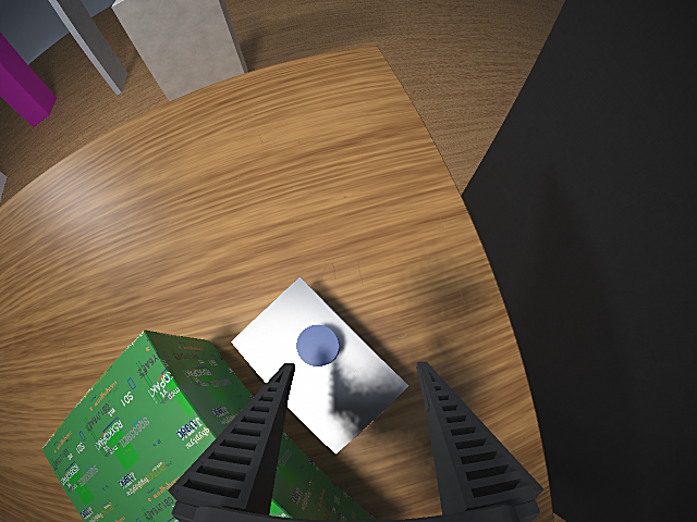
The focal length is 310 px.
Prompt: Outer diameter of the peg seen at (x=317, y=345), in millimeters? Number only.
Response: 28

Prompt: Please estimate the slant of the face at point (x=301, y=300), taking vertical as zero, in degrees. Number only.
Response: 90

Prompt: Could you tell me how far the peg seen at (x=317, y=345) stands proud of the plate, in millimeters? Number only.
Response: 18

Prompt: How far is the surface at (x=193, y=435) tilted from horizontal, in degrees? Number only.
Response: 0

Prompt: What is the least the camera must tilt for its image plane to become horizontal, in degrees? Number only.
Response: 17

